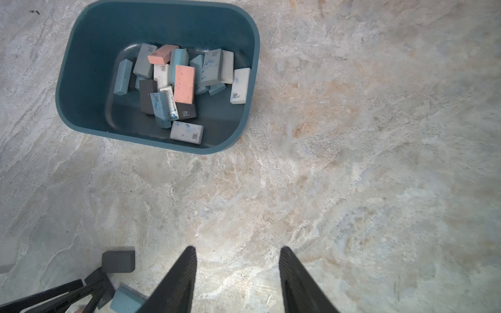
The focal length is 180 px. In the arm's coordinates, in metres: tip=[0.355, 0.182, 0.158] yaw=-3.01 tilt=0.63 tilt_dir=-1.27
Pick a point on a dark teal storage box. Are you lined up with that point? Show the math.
Dark teal storage box: at (113, 25)
Spot straight below the gripper: (253, 215)
Gap right in the image ~ -0.193 m
Gap up in the image ~ 0.242 m
Image right, in the arm's axes = (cos(yaw), sin(yaw)) = (cos(-3.01), sin(-3.01)) = (-0.991, -0.131)
Image up, in the arm's axes = (-sin(yaw), cos(yaw)) = (0.131, -0.991)
Move = gap right * image right + gap up * image up = -0.193 * (-0.991, -0.131) + 0.242 * (0.131, -0.991) = (0.223, -0.215) m
Goal = tip + move = (0.355, 0.182) + (0.223, -0.215) = (0.578, -0.033) m
Length of the move = sqrt(0.223**2 + (-0.215)**2) = 0.310 m
Lined up (within 0.02 m)? 0.310 >= 0.02, so no
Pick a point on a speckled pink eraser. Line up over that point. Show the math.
Speckled pink eraser: at (185, 76)
Spot straight below the gripper: (253, 215)
Gap right in the image ~ -0.087 m
Gap up in the image ~ 0.167 m
Image right, in the arm's axes = (cos(yaw), sin(yaw)) = (cos(-3.01), sin(-3.01)) = (-0.991, -0.131)
Image up, in the arm's axes = (-sin(yaw), cos(yaw)) = (0.131, -0.991)
Move = gap right * image right + gap up * image up = -0.087 * (-0.991, -0.131) + 0.167 * (0.131, -0.991) = (0.108, -0.154) m
Goal = tip + move = (0.355, 0.182) + (0.108, -0.154) = (0.463, 0.028) m
Length of the move = sqrt(0.108**2 + (-0.154)**2) = 0.188 m
Lined up before the move (within 0.02 m)? 0.188 >= 0.02, so no
